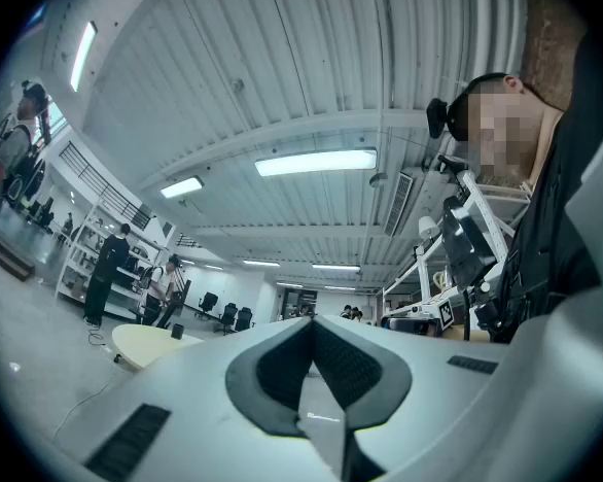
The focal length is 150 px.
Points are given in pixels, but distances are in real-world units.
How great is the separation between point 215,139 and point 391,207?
2453 mm

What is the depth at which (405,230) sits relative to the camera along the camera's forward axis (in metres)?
2.097

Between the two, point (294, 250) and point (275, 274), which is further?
point (275, 274)

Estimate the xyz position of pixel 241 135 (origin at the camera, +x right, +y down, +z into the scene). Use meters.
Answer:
(-0.675, -1.164, 1.470)

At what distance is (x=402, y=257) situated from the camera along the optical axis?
3.631 m

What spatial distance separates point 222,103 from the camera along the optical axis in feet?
3.953

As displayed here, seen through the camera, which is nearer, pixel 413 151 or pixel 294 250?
pixel 413 151

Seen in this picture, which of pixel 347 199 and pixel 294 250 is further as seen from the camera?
pixel 294 250

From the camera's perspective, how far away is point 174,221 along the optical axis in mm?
3558

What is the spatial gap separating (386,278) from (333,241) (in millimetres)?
2650

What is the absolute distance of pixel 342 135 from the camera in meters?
1.402

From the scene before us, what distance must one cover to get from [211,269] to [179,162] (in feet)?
16.722

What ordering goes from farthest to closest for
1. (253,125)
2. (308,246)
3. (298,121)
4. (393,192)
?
(308,246) > (393,192) > (253,125) > (298,121)

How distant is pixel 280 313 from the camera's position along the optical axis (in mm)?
5487

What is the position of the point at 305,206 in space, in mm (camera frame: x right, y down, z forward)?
(59, -577, 2553)

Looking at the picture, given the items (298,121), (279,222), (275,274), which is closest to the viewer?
(298,121)

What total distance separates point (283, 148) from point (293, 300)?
5099mm

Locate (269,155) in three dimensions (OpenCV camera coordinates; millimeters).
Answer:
(-409, -1067, 1768)

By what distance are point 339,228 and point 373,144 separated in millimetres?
1619

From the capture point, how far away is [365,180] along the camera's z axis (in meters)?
1.856

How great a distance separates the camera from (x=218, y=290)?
5413mm

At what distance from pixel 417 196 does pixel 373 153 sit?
0.924m

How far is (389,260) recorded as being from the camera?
12.742 ft
